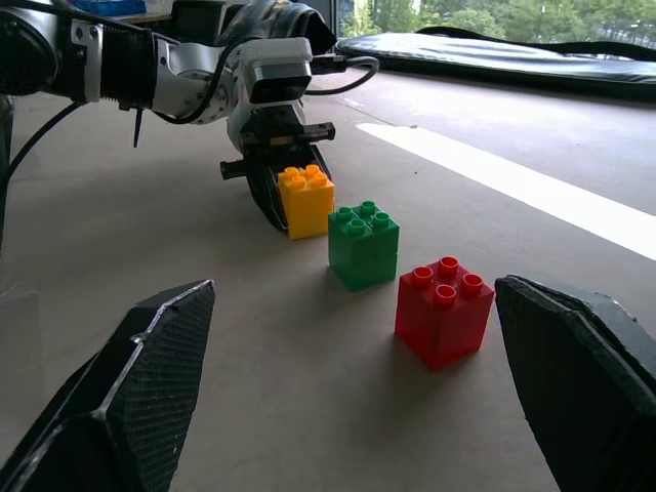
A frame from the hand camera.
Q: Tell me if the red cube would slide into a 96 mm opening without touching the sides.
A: yes
